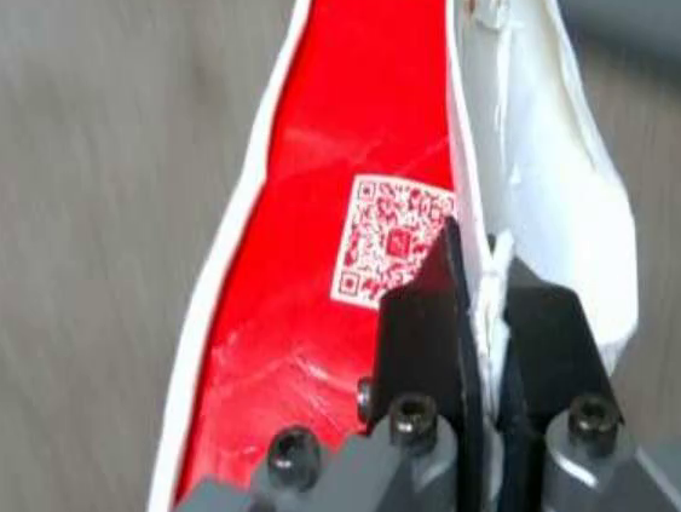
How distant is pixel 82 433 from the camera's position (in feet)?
0.854

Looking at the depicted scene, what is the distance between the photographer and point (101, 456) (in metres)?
0.255

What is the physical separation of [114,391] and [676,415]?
0.254 metres

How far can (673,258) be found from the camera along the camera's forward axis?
29.8cm

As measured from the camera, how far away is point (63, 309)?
293mm

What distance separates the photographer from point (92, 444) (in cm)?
25.8

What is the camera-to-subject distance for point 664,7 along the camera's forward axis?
342mm

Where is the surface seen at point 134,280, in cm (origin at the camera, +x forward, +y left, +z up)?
(30.0, 9.7, -0.9)

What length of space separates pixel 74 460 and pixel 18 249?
0.098 metres

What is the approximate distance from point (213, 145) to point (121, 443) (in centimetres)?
13.8

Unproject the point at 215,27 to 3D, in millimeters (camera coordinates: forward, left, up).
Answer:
(399, 78, 110)

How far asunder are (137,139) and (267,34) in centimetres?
10.0

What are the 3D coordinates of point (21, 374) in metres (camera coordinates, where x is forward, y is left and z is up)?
(0.276, 0.137, -0.039)

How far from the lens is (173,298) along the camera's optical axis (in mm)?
294

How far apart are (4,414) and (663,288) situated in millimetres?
312

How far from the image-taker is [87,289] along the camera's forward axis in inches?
11.73

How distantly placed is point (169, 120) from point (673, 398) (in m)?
0.291

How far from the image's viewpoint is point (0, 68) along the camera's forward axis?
0.381m
